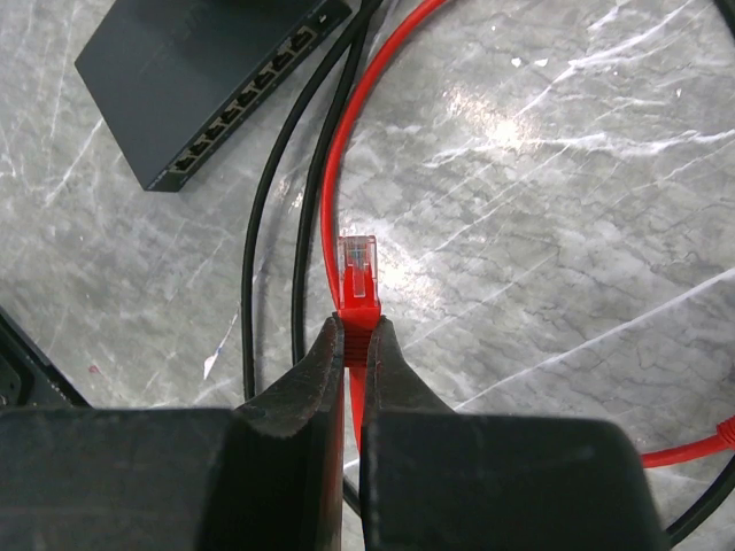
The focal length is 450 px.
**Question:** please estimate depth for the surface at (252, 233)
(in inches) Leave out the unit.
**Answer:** 10.2

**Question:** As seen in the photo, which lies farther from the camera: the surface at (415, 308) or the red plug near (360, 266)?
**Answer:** surface at (415, 308)

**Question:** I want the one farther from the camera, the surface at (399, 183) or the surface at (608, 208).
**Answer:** surface at (399, 183)

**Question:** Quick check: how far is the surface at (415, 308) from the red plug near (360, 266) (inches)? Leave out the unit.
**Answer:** 4.2

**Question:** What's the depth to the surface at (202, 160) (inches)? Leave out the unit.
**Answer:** 10.9

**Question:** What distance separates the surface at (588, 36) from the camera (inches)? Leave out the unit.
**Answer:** 7.5

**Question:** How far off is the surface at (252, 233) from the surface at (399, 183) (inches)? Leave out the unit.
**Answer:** 3.5

